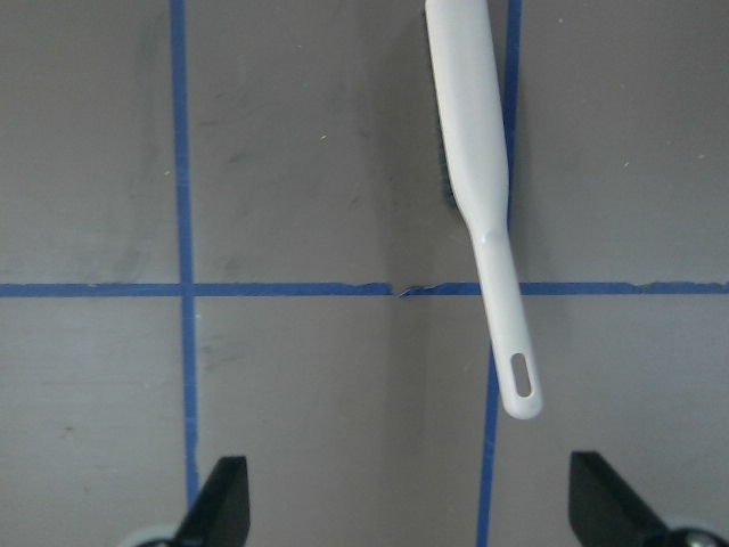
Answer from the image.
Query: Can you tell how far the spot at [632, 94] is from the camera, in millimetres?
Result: 389 millimetres
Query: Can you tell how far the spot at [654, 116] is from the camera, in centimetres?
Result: 39.3 centimetres
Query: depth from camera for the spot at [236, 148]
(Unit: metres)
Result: 0.377 metres
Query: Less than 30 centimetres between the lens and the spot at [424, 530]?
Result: no
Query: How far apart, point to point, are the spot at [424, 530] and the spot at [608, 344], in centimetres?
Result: 21.5 centimetres
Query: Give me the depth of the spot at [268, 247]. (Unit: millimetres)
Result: 391 millimetres
